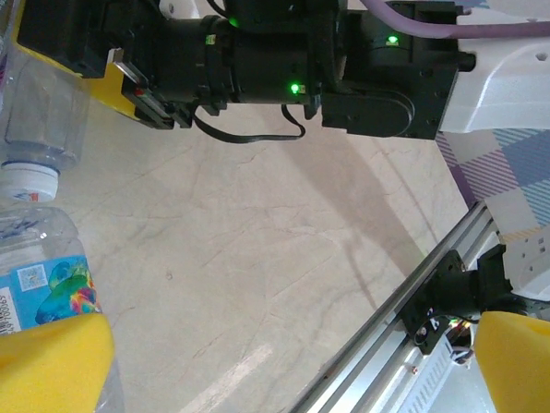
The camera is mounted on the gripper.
remaining end effector advance to the blue-labelled bottle at pixel 37,286: 8.6 centimeters.
required lateral move for the blue-labelled bottle at pixel 37,286: Left.
